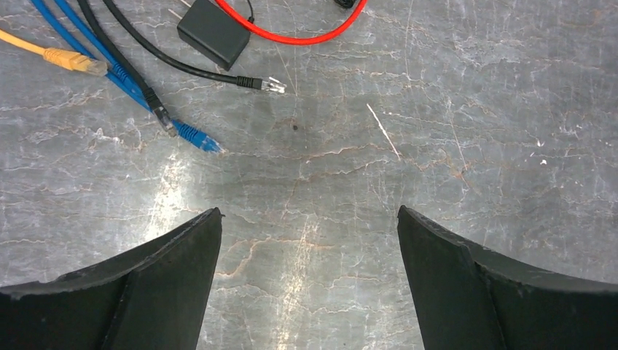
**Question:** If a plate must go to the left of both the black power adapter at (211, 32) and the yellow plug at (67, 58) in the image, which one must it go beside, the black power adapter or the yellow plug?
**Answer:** the yellow plug

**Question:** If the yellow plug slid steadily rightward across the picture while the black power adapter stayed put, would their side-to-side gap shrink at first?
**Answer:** yes

